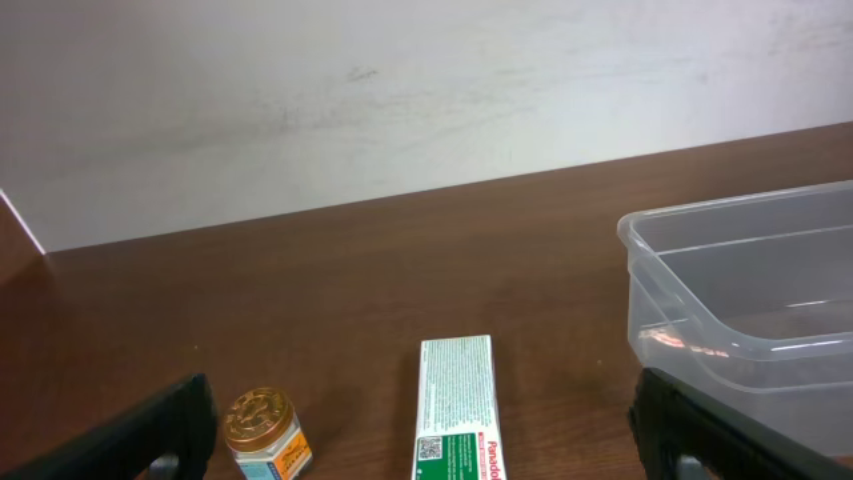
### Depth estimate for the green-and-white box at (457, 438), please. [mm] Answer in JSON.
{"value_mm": 244}

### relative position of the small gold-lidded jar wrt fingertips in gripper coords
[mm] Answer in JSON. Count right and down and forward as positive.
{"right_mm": -90, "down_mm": 130, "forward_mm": 95}

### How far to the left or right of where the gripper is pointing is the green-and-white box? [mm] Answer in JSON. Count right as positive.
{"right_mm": 18}

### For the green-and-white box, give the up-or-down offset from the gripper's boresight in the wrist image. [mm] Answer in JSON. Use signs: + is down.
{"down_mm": 135}

